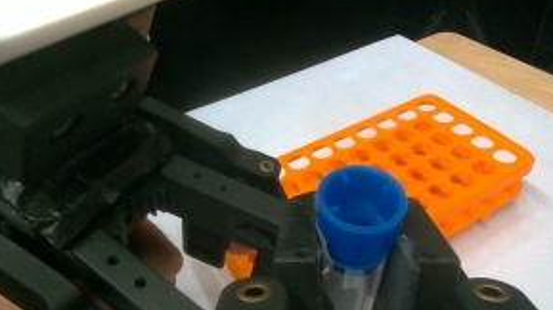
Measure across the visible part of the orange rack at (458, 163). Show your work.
Real size ≈ 16.4 cm
Opposite edges: (327, 137), (521, 186)
Size in pixels = sqrt((521 - 327)^2 + (186 - 137)^2) = 200 px
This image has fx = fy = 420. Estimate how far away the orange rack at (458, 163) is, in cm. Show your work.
Distance = focal length * real size / size in pixels = 420 * 16.4 / 200 = 34.4 cm
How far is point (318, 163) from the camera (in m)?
0.334
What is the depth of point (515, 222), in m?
0.336
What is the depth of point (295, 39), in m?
1.224
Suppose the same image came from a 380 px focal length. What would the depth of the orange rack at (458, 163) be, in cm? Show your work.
Distance = focal length * real size / size in pixels = 380 * 16.4 / 200 = 31.2 cm
